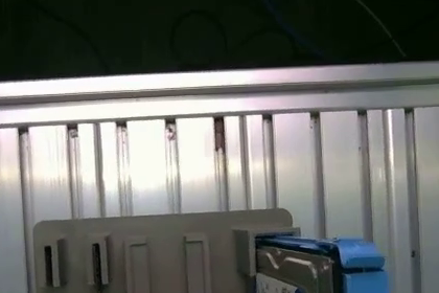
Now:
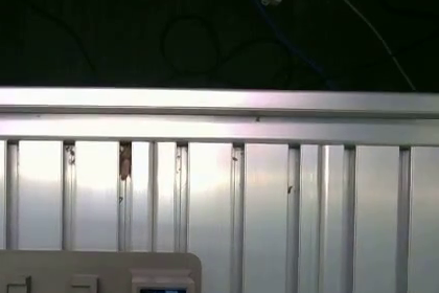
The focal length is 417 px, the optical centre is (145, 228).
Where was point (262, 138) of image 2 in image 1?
[335, 107]
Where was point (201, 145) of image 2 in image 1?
[283, 116]
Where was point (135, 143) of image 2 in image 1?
[227, 118]
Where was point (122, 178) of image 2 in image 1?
[216, 149]
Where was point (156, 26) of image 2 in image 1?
[165, 23]
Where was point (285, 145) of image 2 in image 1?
[355, 112]
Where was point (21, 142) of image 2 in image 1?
[128, 123]
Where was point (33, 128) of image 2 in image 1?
[139, 110]
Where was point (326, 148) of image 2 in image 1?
[389, 111]
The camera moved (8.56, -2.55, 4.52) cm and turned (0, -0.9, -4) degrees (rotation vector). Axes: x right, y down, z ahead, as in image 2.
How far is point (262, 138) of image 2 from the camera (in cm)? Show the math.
Same point in image 1: (335, 107)
Lens distortion: small
Without the rotation = (335, 107) rotated by (0, 0.9, 4) degrees = (351, 120)
Shift in x = 351 − 262 = 89 px
Pixels from centre = 351 − 145 = 206 px
Depth = (focal length × move right − pixels from centre × move ahead) ÷ shift = (417 × 8.56 − 206 × 4.52) ÷ 89 = (3569.52 − 931.12) ÷ 89 = 2638.4 ÷ 89 = 29.6 cm
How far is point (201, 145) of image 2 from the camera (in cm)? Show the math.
Same point in image 1: (283, 116)
Lens distortion: small
Without the rotation = (283, 116) rotated by (0, 0.9, 4) degrees = (298, 126)
Shift in x = 298 − 201 = 97 px
Pixels from centre = 298 − 145 = 153 px
Depth = (focal length × move right − pixels from centre × move ahead) ÷ shift = (417 × 8.56 − 153 × 4.52) ÷ 97 = (3569.52 − 691.56) ÷ 97 = 2877.96 ÷ 97 = 29.7 cm
